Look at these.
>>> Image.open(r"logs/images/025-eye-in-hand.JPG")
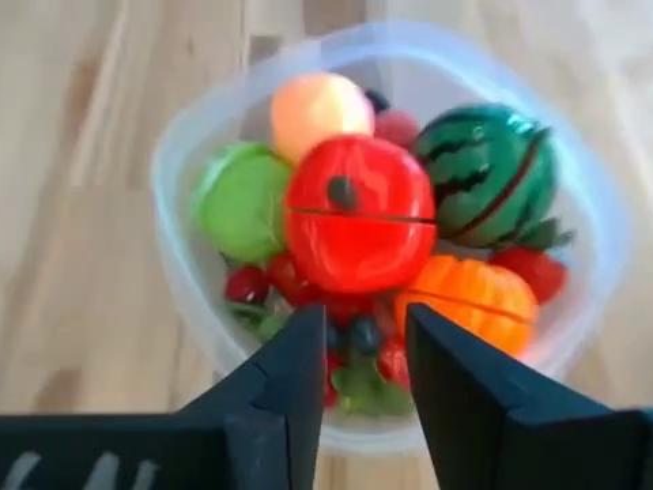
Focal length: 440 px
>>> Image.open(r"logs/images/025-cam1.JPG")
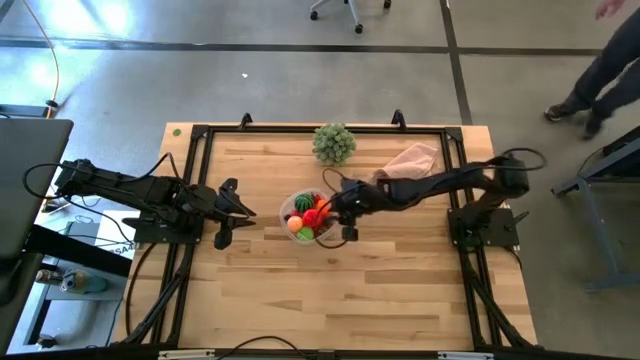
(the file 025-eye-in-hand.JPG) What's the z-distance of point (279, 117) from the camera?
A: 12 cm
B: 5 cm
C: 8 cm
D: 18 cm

D

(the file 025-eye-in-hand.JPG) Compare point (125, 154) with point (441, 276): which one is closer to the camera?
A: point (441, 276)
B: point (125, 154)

A

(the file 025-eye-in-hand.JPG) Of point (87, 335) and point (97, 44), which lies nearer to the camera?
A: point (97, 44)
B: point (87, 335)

B

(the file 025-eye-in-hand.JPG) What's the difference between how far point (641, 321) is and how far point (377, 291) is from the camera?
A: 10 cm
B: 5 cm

B

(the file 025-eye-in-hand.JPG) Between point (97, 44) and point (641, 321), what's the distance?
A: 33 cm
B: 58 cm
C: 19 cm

A

